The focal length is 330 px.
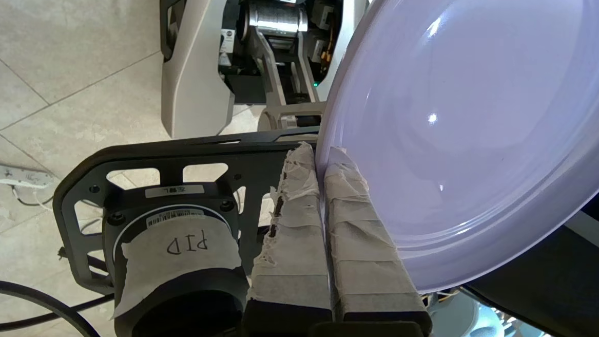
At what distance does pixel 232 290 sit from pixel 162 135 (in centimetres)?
108.5

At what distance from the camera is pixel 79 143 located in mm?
1084

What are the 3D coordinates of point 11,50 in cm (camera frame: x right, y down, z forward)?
(-76.4, -31.2, 86.2)

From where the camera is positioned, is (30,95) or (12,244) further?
(12,244)

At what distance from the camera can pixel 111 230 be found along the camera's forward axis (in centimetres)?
22.1

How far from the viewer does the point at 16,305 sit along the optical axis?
4.662 feet

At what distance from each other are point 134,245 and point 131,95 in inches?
38.62

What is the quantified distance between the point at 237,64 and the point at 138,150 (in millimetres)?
846

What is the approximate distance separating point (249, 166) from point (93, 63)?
939mm

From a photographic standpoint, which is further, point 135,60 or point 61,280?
point 61,280

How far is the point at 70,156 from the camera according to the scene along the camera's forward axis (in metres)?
1.100

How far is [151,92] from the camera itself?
3.498ft

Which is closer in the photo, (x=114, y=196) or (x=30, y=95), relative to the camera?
(x=114, y=196)

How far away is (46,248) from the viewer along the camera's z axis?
4.240ft

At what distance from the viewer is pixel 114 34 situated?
929mm

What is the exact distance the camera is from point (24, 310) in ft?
4.785

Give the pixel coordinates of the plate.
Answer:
[475, 122]

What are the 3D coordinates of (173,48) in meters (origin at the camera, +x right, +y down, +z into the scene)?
(-0.314, -0.298, 0.825)
